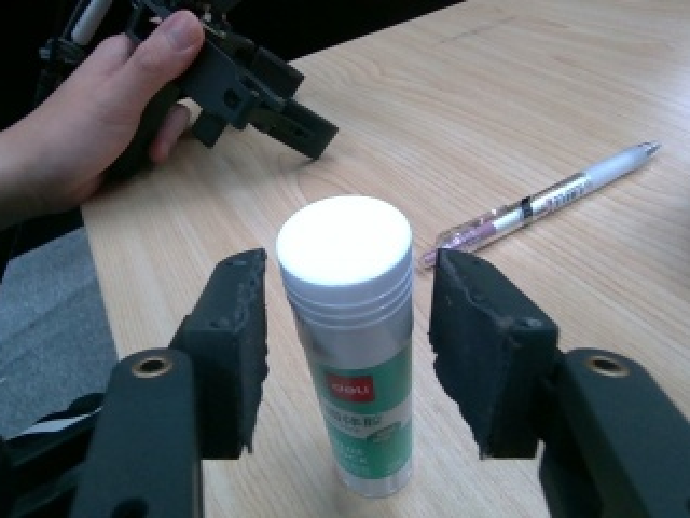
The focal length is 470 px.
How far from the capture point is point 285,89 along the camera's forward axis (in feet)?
1.13

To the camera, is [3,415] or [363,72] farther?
[3,415]

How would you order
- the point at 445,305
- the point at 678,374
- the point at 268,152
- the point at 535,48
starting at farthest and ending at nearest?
the point at 535,48 → the point at 268,152 → the point at 678,374 → the point at 445,305

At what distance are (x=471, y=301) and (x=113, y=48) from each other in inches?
10.14

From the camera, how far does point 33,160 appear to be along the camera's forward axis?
0.24m

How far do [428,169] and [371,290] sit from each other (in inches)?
7.89

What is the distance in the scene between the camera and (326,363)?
0.306 feet

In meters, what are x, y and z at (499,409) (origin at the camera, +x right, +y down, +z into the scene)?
(0.024, 0.024, 0.076)

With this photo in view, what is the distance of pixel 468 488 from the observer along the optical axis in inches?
5.65

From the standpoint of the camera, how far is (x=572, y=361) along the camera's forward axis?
7.1cm

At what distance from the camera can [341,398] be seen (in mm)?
104

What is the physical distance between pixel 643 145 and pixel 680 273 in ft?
0.28

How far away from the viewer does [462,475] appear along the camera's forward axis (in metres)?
0.15

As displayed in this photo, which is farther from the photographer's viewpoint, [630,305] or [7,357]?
[7,357]

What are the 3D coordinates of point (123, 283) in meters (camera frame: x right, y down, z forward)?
(-0.111, 0.012, 0.227)

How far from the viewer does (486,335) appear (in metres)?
0.08

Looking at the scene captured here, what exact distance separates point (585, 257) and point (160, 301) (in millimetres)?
191
